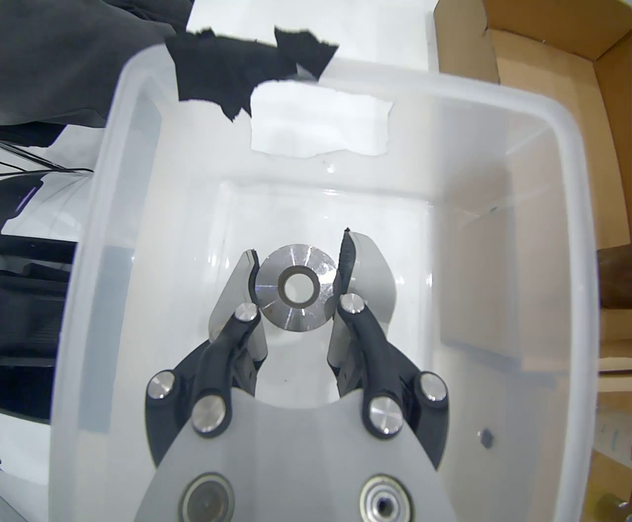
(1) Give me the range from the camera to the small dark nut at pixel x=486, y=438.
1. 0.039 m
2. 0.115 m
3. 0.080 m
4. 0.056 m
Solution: 2. 0.115 m
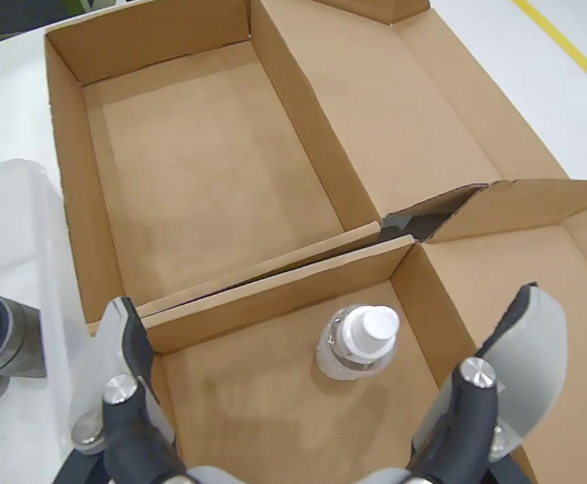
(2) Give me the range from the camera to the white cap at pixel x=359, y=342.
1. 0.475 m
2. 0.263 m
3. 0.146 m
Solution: 3. 0.146 m
